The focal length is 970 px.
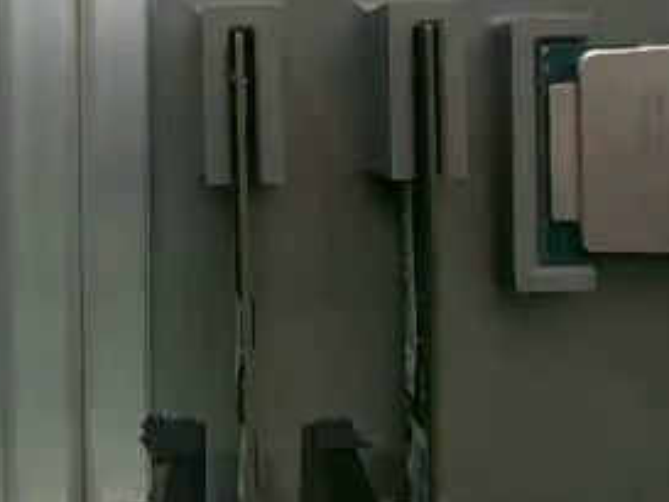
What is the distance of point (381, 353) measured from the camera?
0.219 m

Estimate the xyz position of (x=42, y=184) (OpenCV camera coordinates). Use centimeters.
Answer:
(-6.6, -1.5, 21.1)

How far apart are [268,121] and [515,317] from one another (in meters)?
0.075

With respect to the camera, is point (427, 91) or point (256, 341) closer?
point (427, 91)

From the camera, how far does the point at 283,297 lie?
0.213 m

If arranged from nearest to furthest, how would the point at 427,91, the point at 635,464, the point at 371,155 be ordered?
the point at 427,91, the point at 371,155, the point at 635,464

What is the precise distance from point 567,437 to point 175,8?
129 mm

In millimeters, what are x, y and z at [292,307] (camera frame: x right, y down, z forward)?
(-10, 12, 214)

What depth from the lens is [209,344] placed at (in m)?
0.216

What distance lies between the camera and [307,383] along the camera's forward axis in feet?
0.712

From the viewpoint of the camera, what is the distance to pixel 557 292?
22.3 cm

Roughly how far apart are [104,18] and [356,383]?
0.323 ft

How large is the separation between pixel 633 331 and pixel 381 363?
0.188 feet

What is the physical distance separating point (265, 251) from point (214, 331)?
0.071 feet

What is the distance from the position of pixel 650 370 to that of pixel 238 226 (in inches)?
3.99

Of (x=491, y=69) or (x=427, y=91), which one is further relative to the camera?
(x=491, y=69)

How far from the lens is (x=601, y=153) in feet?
0.678

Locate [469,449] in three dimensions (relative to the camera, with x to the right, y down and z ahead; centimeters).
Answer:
(2.9, 4.4, 22.6)

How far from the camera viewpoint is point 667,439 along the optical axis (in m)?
0.233

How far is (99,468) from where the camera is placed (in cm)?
22.2

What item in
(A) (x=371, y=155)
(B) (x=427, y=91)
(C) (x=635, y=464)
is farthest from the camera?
(C) (x=635, y=464)

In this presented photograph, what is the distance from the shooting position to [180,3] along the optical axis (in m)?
0.203
